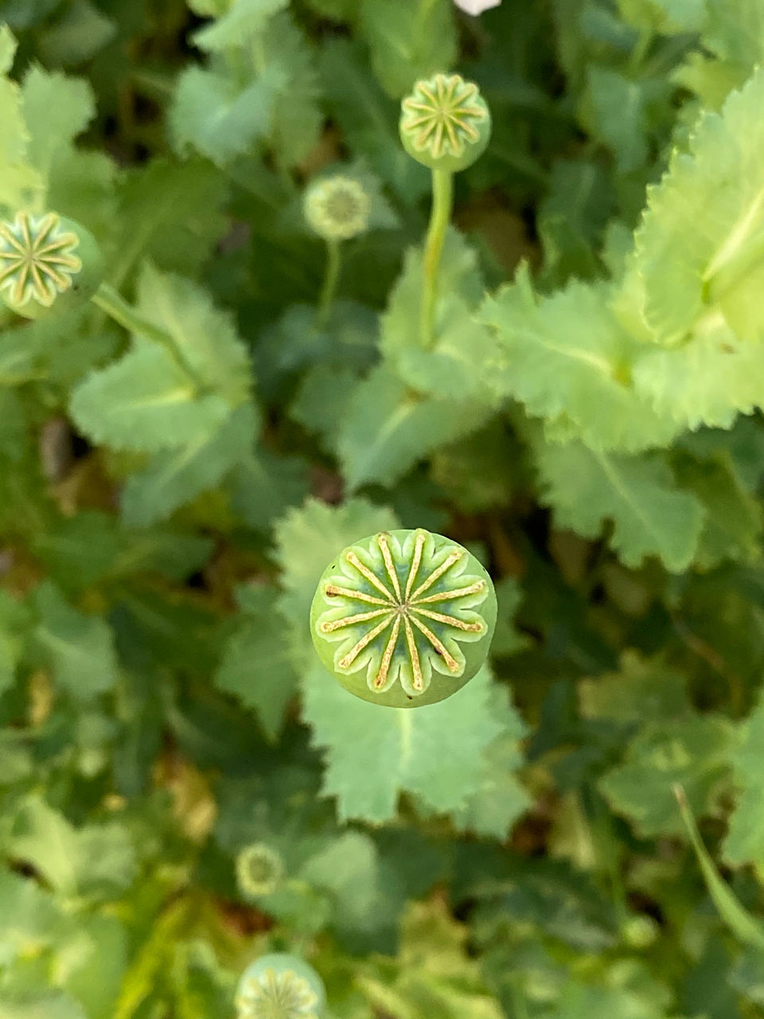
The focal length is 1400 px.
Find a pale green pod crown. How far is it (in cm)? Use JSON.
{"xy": [403, 618], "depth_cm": 29.8}
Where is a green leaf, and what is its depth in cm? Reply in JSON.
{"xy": [401, 747], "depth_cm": 39.3}
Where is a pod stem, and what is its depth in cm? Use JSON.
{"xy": [434, 247], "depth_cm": 39.8}
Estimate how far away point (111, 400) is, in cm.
44.8
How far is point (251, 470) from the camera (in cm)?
51.0
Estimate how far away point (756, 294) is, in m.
0.36
